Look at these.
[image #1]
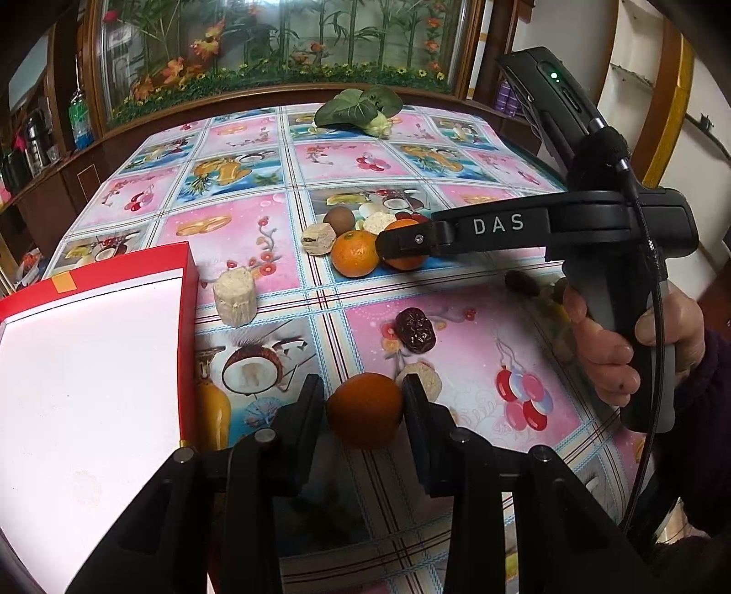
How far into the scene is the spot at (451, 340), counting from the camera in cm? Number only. 16.3
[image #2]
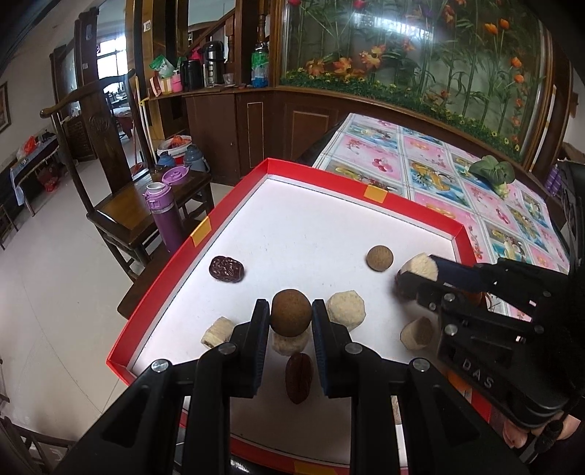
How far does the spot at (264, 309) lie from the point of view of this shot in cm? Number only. 10.7
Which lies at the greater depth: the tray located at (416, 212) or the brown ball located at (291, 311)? tray
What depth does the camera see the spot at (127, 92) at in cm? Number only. 58.4
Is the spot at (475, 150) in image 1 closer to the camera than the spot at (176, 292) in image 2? nope
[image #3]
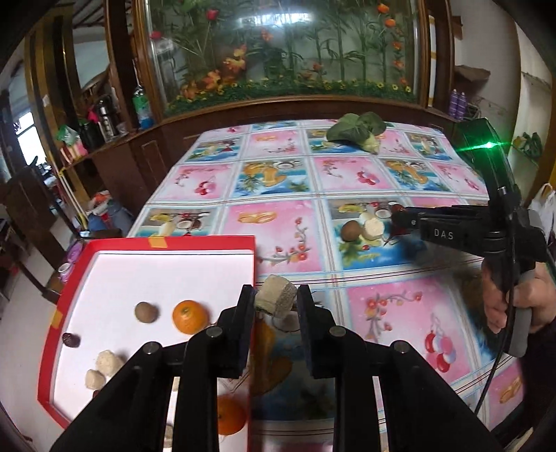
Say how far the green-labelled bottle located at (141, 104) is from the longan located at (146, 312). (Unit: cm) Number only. 139.8
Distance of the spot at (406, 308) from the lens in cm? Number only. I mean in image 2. 16.5
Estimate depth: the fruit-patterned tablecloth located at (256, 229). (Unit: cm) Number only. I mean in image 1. 21.2
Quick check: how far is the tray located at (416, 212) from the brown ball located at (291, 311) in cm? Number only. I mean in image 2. 20.6
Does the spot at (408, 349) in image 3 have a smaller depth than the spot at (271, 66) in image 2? yep
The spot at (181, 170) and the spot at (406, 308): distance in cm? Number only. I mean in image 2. 49.2
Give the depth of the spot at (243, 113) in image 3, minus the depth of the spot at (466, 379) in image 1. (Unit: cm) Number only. 96.3
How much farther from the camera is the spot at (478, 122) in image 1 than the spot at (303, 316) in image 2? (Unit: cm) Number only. 40.4
